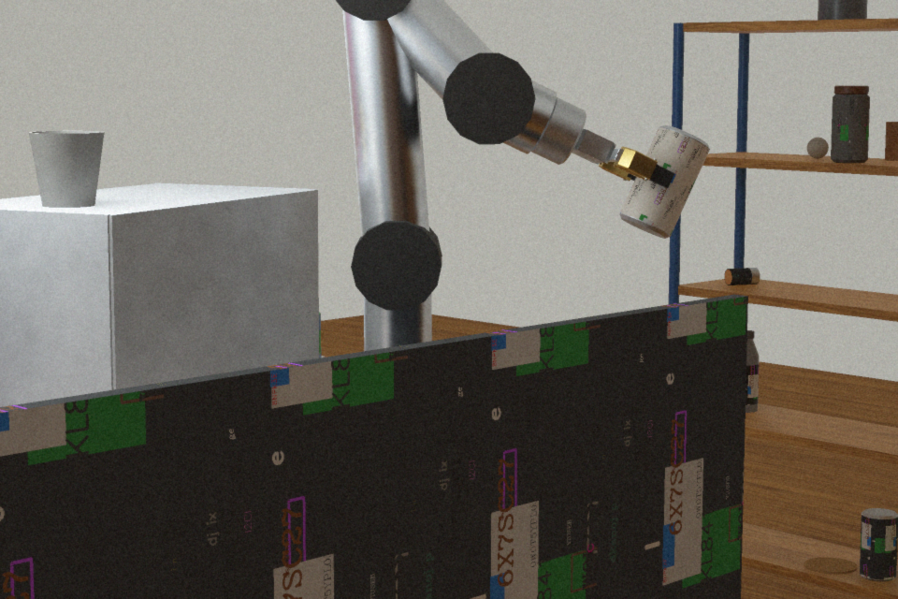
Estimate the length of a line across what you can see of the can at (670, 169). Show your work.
Physical size ≈ 12.5 cm
Endpoints: (643, 229), (687, 132)
Size in the image = sqrt((687 - 643)^2 + (229 - 132)^2) = 107 px
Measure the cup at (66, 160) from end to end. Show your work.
Physical size ≈ 8.4 cm
Endpoints: (66, 131), (66, 207)
Size in the image = 207 - 131 = 76 px
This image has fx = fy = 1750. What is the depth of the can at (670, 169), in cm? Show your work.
Distance from the camera = focal length * physical size / size in the image = 1750 * 12.5 / 107 = 204.4 cm
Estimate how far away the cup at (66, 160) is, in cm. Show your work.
Distance from the camera = focal length * physical size / size in the image = 1750 * 8.4 / 76 = 193.4 cm
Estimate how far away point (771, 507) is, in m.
4.794
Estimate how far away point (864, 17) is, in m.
3.168
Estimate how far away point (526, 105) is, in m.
2.000
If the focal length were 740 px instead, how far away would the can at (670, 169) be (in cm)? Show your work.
Distance from the camera = focal length * physical size / size in the image = 740 * 12.5 / 107 = 86.4 cm
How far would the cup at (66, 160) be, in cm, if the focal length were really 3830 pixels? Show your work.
Distance from the camera = focal length * physical size / size in the image = 3830 * 8.4 / 76 = 423.3 cm
